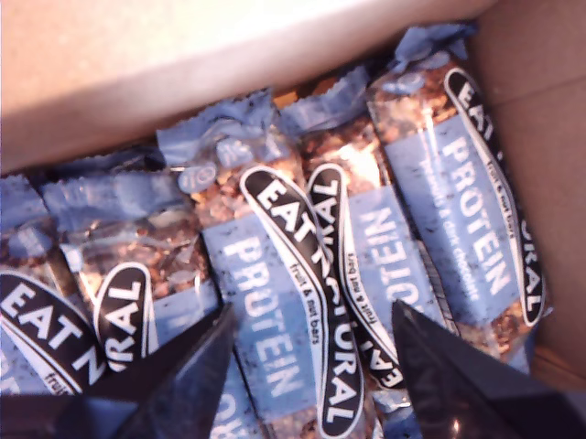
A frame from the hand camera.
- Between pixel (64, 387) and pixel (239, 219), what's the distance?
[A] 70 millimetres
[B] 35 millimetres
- A
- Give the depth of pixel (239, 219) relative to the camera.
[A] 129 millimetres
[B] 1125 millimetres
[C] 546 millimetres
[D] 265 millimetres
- A
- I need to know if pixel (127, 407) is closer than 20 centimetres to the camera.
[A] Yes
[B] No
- A
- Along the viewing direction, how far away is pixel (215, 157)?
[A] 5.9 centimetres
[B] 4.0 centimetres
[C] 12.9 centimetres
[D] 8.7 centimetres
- C
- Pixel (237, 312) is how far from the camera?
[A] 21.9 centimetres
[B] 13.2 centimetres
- B
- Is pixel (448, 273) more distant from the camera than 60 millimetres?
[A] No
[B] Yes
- B
